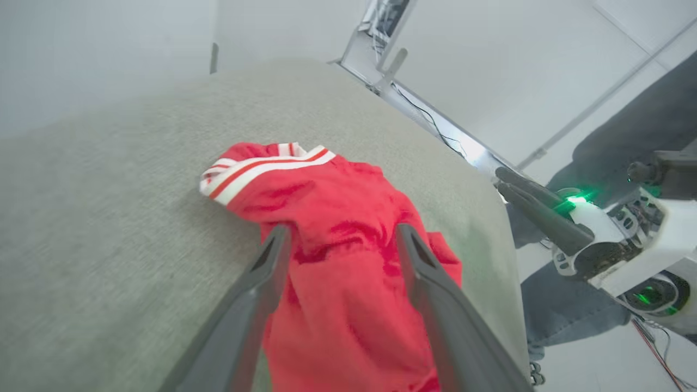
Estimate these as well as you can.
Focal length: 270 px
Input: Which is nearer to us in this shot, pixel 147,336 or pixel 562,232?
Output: pixel 147,336
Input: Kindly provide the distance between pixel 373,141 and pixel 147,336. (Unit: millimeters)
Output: 293
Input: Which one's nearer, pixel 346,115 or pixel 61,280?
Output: pixel 61,280
